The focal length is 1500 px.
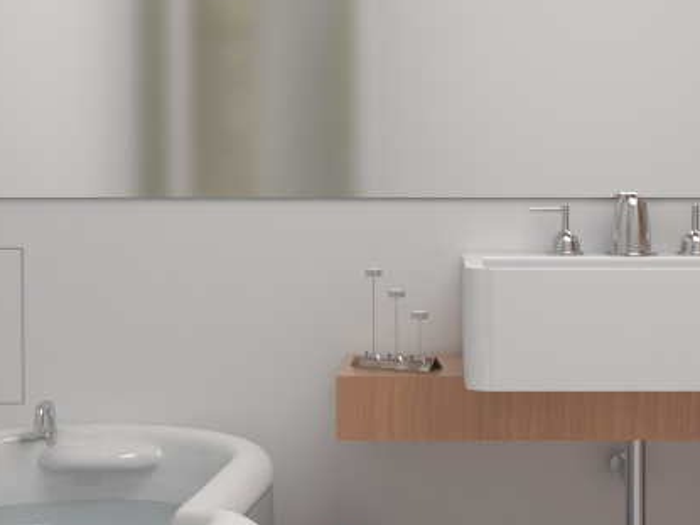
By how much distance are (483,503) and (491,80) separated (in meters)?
0.90

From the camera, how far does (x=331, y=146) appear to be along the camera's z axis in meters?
3.18

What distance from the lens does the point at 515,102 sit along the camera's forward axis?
3146 millimetres

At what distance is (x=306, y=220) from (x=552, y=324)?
751 millimetres

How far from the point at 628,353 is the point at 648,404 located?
231 mm

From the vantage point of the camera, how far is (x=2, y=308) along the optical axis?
128 inches

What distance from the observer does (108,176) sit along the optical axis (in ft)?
10.5

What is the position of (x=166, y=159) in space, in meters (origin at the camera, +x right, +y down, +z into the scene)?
(-0.39, -0.22, 3.20)

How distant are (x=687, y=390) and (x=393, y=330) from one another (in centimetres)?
77

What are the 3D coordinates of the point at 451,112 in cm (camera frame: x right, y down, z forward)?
(22, -32, 316)

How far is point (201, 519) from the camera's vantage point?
6.95 feet

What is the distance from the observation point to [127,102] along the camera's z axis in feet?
10.5

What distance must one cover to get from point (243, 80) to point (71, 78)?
1.19 feet

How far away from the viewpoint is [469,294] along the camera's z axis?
2.66 m

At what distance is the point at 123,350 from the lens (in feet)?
10.6

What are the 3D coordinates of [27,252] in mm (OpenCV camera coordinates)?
(-684, -23, 3240)

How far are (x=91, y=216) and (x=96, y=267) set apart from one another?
4.3 inches

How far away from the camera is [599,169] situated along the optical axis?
3.14m
